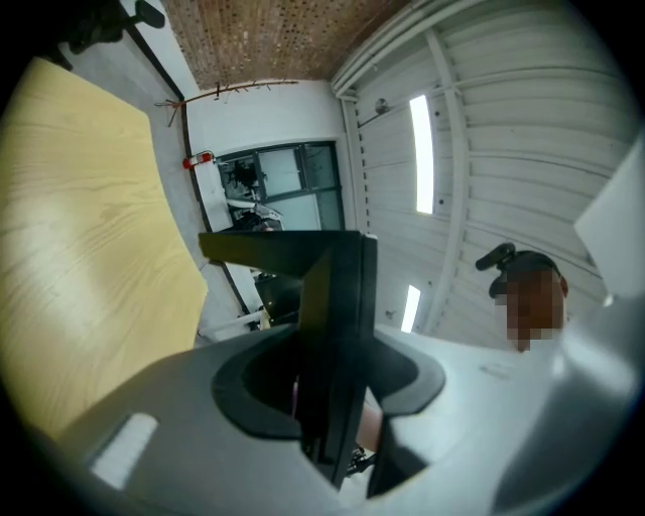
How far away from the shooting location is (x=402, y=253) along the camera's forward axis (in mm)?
2258

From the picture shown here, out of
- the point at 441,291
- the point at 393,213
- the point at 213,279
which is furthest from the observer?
the point at 393,213

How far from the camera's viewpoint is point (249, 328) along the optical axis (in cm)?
261.3

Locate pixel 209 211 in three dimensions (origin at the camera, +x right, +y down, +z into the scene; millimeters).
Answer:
(-1710, -633, 1895)

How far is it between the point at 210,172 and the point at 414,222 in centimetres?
294.9

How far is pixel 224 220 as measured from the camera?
2057 mm

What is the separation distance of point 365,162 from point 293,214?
62.24 inches

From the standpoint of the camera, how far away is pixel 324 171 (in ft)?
8.72

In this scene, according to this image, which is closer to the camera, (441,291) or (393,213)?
(441,291)

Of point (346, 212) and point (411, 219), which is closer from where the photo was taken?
point (411, 219)

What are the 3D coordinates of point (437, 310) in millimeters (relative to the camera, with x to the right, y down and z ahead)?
(1483, 751, 1644)

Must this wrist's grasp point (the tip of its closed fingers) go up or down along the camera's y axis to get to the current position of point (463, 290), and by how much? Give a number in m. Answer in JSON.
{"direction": "down", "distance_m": 0.385}

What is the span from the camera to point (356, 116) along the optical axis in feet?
6.91

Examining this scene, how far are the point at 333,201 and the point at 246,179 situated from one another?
1636 millimetres

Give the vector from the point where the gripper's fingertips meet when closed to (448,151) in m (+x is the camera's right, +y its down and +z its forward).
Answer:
(1.282, -1.112, 1.016)

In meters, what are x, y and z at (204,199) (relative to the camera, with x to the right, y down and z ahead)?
(-1.748, -0.796, 1.799)

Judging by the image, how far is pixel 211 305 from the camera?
1527mm

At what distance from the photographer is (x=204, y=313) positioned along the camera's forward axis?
1.31 metres

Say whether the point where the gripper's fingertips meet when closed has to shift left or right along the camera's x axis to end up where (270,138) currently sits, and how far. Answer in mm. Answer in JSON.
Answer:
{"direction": "left", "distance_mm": 806}

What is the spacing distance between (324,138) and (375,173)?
1.07 m

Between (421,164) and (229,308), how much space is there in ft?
10.05

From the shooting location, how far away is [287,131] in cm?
192.0

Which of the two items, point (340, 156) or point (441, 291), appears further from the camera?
point (340, 156)

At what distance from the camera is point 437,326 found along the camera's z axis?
1.82 meters

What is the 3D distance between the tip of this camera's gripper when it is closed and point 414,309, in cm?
216.3

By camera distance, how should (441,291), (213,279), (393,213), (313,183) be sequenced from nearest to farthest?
1. (441,291)
2. (213,279)
3. (393,213)
4. (313,183)

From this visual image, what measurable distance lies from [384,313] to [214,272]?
340.8cm
